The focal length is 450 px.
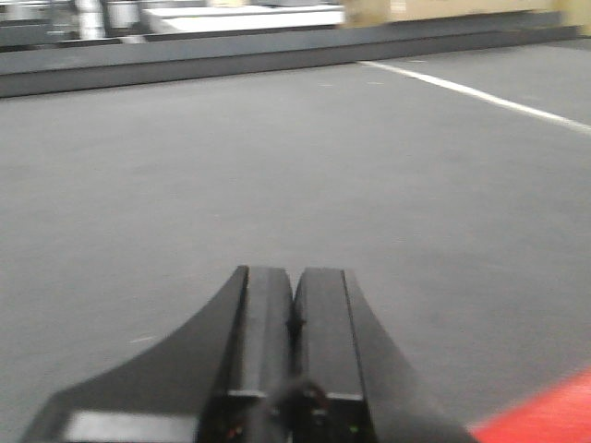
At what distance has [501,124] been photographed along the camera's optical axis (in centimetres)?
70.6

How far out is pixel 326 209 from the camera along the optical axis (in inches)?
18.88

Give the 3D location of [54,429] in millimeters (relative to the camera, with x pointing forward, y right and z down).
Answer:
(57, -29, 29)

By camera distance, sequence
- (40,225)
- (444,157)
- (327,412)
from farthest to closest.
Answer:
(444,157)
(40,225)
(327,412)

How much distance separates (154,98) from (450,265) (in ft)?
2.286

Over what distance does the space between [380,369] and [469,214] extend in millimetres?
392

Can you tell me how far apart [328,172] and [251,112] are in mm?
291

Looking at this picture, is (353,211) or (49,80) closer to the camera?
(353,211)

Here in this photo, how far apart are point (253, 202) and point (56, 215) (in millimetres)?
206

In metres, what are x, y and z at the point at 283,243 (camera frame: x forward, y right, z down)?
(0.420, -0.002, 0.039)

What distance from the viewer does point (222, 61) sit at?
1.066 metres

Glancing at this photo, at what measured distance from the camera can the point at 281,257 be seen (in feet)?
1.303

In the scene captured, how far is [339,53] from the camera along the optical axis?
45.42 inches

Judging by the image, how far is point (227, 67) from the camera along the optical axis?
1.075m

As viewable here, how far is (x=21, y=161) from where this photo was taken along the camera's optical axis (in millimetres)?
625

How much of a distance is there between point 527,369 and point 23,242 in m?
0.426

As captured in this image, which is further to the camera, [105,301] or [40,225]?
[40,225]

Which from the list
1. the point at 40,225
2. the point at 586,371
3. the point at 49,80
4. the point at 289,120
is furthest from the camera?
the point at 49,80

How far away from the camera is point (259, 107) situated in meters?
0.827

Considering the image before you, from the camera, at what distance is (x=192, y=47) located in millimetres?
1049

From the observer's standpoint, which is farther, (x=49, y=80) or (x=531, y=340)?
(x=49, y=80)

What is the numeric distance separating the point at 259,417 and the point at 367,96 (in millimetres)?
845

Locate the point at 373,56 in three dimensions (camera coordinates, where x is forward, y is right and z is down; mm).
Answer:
(1180, 229, -373)
